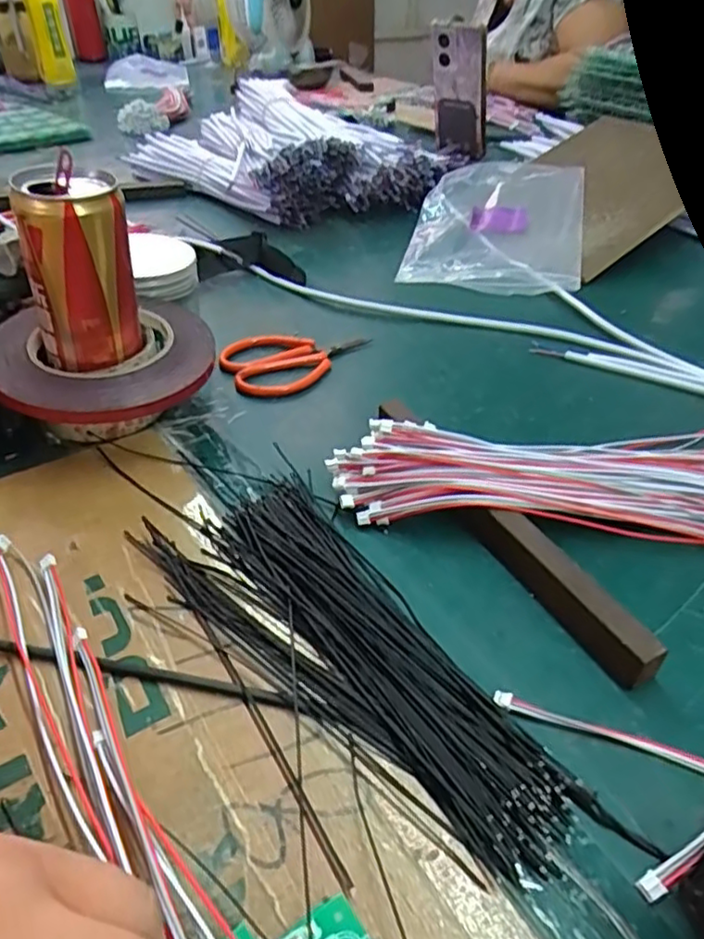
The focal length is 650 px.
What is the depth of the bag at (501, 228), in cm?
69.1
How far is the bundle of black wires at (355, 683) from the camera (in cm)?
29.2
